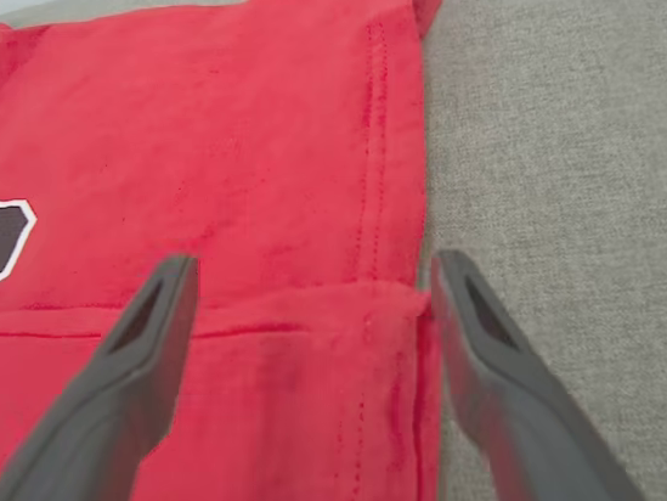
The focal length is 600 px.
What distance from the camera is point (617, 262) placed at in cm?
15.4

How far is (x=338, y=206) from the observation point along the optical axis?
17.5cm

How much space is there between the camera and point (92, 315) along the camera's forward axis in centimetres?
18.1

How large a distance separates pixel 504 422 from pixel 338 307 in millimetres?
81

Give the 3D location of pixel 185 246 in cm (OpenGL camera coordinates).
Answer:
(-4.6, 0.1, -18.4)

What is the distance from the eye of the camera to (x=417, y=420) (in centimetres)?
14.0

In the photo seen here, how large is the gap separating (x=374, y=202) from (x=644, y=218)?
0.073m

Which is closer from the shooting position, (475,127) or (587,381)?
(587,381)

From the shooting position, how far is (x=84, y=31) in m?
0.292

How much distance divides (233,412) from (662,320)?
0.347 feet

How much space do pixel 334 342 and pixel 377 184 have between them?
0.051m

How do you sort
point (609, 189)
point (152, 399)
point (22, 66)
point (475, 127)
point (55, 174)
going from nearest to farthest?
1. point (152, 399)
2. point (609, 189)
3. point (475, 127)
4. point (55, 174)
5. point (22, 66)

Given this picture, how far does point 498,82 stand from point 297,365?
124 millimetres

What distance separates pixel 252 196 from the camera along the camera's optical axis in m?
0.191

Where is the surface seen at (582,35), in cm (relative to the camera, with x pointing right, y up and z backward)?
(8.9, 7.6, -21.1)

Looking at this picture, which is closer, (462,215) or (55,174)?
(462,215)

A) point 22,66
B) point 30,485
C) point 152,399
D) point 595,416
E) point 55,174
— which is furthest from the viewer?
point 22,66

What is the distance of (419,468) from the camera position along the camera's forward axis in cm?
13.2

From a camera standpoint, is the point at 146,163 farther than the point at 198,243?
Yes

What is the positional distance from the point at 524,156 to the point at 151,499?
0.461 ft

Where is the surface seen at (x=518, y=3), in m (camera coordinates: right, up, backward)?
(0.073, 0.098, -0.235)

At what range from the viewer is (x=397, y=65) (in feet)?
0.676

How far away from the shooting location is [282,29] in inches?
9.80
